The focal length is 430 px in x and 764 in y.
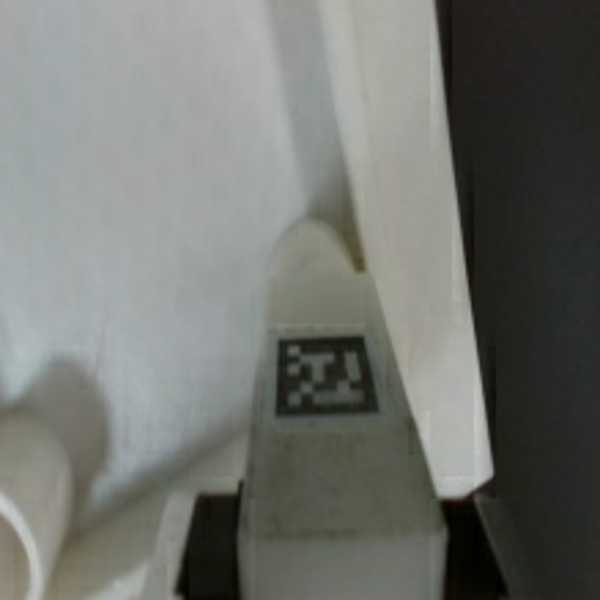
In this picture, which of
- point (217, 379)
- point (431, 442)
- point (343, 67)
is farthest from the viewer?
point (217, 379)

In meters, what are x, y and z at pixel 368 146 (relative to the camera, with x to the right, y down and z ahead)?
(0.019, -0.024, 0.122)

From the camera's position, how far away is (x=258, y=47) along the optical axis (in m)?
0.142

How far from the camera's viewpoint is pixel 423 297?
0.131m

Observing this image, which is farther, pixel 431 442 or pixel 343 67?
pixel 431 442

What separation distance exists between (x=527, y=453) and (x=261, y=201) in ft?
0.400

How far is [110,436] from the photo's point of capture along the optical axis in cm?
16.6

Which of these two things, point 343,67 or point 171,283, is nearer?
point 343,67

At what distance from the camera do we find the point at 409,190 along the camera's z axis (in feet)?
0.408

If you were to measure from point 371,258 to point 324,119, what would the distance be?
3.5 centimetres

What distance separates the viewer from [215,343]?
0.160 meters

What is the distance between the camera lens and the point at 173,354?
0.161m

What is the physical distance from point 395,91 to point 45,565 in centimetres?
14.3

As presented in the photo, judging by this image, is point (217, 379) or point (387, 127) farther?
point (217, 379)

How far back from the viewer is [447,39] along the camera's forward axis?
0.144 m

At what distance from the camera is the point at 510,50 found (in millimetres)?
145

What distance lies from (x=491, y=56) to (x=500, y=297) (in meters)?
0.050

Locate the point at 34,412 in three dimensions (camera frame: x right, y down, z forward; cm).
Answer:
(-9.9, 2.4, 16.3)

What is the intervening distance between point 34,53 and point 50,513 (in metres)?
0.088

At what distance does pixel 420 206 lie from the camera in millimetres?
125

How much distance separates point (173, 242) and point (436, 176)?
0.089 m

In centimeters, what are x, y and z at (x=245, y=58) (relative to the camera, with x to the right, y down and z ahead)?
(-1.8, -4.5, 14.3)

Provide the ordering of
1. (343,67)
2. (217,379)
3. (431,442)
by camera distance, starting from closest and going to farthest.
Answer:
(343,67) → (431,442) → (217,379)
